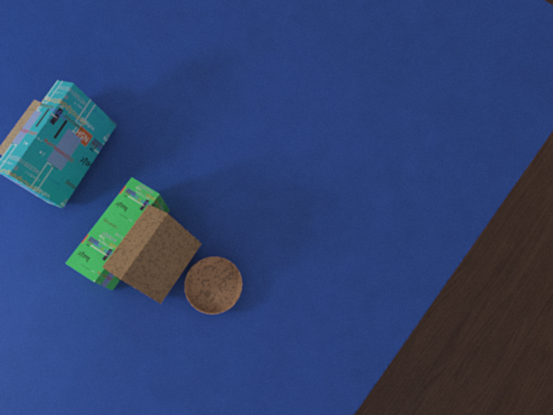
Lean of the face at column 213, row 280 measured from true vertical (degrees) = 90
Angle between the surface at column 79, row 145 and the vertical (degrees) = 23
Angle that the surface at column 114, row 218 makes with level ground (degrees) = 0
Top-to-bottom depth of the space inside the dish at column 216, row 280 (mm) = 11
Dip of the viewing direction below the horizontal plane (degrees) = 71
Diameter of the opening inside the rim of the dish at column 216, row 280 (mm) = 66
